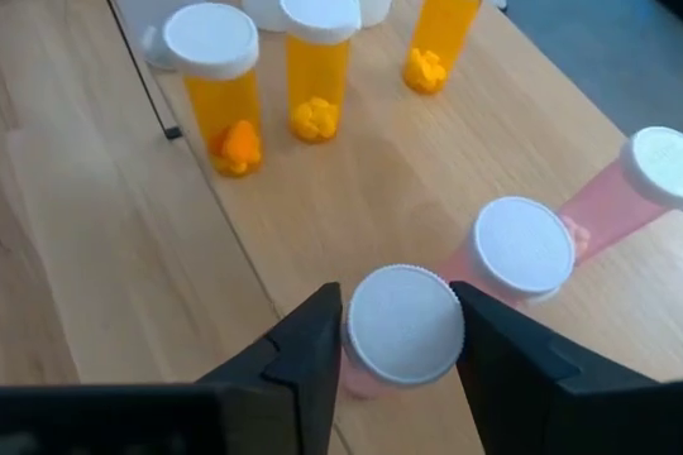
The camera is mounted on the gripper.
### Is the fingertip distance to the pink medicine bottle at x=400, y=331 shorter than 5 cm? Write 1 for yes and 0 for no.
1

